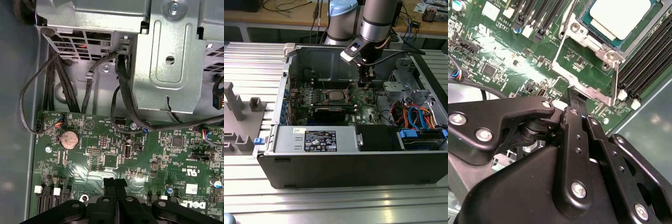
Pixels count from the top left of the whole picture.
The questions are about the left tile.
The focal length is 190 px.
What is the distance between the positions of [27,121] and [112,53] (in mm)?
110

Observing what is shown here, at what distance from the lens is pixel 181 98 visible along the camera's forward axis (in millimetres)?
131

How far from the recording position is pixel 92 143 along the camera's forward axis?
210mm

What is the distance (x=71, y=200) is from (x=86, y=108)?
0.430 feet

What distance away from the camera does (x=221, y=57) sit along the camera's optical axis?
0.167 metres

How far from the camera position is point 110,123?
21.1 cm

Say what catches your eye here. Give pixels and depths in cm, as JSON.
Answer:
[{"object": "green motherboard", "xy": [108, 161], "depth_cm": 21.1}]

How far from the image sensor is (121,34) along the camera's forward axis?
0.136 metres

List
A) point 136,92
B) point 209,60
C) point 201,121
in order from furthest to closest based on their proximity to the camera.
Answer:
1. point 201,121
2. point 209,60
3. point 136,92

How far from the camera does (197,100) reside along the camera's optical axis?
0.431 ft

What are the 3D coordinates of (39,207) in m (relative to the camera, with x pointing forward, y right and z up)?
(0.204, -0.083, -0.110)

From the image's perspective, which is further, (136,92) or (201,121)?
(201,121)

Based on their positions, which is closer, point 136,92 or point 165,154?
point 136,92

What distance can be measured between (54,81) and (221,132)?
206 mm

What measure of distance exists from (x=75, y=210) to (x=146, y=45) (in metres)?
0.113

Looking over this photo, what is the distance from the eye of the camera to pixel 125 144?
0.203m

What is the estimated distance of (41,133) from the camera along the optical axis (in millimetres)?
192

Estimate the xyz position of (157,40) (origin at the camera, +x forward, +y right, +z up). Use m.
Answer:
(0.130, 0.032, 0.050)
